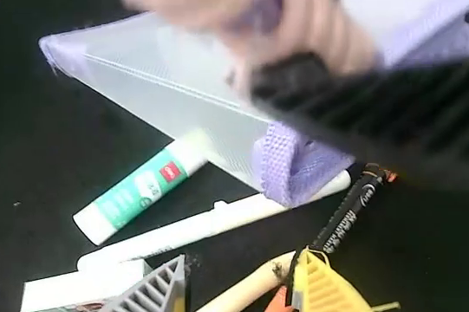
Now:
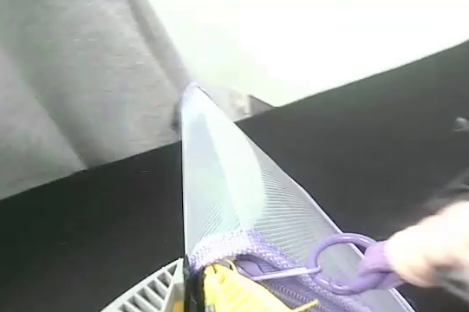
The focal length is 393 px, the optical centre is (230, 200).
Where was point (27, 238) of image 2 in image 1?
out of view
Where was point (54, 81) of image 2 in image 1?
out of view
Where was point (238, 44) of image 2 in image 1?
out of view
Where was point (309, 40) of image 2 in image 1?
out of view
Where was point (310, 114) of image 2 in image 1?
out of view
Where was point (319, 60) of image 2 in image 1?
out of view
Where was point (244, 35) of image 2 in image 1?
out of view
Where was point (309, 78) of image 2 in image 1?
out of view
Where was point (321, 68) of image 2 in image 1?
out of view
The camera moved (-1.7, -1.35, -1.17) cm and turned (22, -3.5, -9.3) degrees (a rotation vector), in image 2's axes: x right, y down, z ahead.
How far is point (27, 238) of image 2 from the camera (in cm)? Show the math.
In image 1: out of view, so can't triangulate
Depth by eye ≈ 37.2 cm
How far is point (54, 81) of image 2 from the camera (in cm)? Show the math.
In image 1: out of view, so can't triangulate
Depth by eye ≈ 43.3 cm
